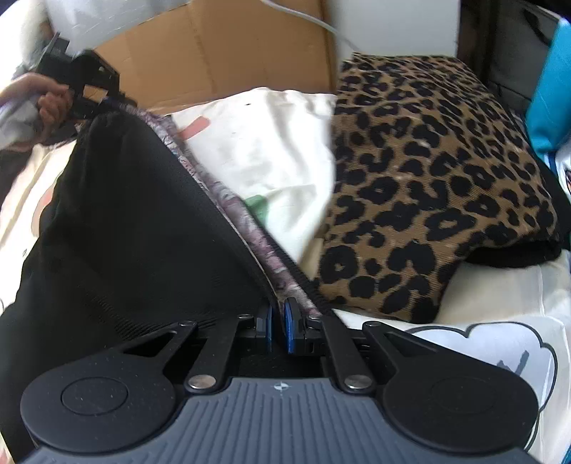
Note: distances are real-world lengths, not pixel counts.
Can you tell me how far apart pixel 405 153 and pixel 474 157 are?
0.182 ft

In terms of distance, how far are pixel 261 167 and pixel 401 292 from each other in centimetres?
18.4

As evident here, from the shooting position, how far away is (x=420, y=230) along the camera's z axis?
0.154m

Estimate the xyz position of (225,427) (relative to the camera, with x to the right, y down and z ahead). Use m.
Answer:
(-0.011, 0.036, 0.041)

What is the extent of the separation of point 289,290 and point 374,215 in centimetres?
8.3

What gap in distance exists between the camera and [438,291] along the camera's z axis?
0.139m

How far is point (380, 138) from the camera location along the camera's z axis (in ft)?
0.585

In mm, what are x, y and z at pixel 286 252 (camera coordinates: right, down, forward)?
(3, 9, 179)

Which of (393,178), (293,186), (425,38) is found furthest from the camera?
(425,38)

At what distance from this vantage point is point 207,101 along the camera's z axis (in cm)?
47.0

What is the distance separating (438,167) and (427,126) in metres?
0.035

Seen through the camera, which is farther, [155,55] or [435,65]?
[155,55]

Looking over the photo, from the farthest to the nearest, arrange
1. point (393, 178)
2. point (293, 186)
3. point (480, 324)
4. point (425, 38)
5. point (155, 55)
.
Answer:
point (155, 55) > point (425, 38) > point (293, 186) > point (393, 178) > point (480, 324)

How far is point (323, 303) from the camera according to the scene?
0.457 feet

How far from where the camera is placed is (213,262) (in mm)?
155

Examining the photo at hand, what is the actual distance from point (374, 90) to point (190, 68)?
389mm

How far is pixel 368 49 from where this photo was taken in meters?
0.304

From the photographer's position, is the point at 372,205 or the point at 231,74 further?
the point at 231,74

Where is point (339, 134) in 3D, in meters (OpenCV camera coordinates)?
(0.046, -0.084, 0.194)

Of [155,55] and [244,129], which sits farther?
[155,55]

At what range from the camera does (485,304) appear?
14.6cm

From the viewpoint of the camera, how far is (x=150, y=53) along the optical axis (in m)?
0.403

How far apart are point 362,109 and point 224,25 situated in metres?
0.335
